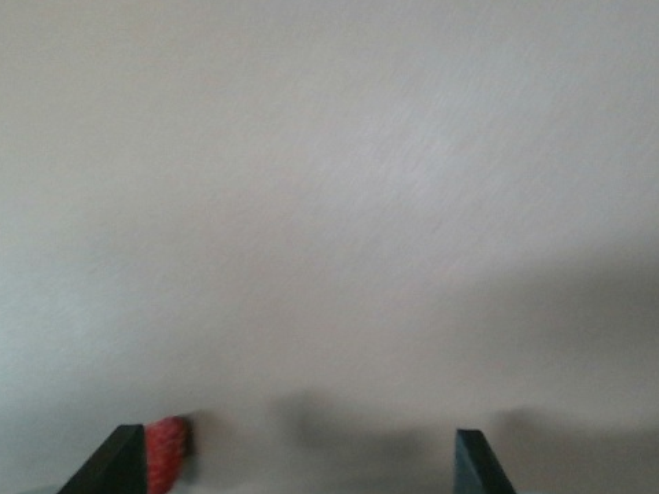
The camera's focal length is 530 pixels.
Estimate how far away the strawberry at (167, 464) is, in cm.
21.2
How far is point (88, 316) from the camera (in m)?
0.242
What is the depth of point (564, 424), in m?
0.162
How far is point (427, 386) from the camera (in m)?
0.179
